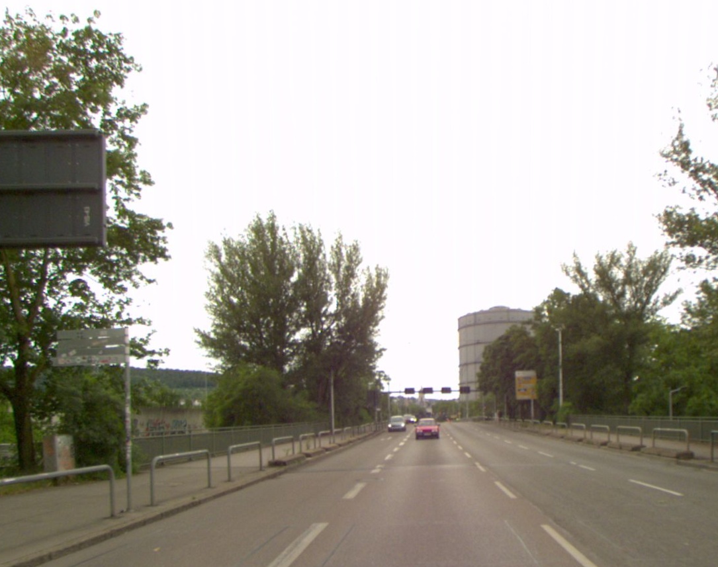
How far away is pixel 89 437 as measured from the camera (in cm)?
1593

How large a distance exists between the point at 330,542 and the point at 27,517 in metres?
6.26

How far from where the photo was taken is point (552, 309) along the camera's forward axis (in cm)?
6288

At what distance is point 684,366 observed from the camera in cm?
4381

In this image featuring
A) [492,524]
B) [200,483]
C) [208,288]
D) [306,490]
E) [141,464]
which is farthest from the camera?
[208,288]

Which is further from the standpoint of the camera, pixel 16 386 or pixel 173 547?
pixel 16 386

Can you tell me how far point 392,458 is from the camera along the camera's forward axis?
24211 mm

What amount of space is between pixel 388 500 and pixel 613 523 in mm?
5099

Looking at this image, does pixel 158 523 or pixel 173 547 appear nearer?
pixel 173 547

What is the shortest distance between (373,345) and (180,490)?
4306 centimetres

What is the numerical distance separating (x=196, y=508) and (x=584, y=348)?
4633 cm

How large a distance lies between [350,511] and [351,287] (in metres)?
46.1

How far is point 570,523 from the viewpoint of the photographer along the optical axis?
26.3 feet

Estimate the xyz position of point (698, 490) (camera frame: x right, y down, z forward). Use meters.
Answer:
(6.95, 4.12, 11.08)

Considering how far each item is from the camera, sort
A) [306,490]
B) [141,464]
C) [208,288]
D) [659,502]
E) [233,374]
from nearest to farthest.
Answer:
1. [659,502]
2. [306,490]
3. [141,464]
4. [233,374]
5. [208,288]

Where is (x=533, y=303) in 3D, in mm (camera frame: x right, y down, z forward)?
(18568, 2140, 63366)

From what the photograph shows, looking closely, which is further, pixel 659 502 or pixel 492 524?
pixel 659 502

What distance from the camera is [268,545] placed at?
312 inches

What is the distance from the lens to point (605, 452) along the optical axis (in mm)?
22667

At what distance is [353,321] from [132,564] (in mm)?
47616

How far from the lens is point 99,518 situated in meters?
10.3

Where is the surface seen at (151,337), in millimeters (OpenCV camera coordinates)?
(-7591, 2126, 23478)

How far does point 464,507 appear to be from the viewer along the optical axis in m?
9.95
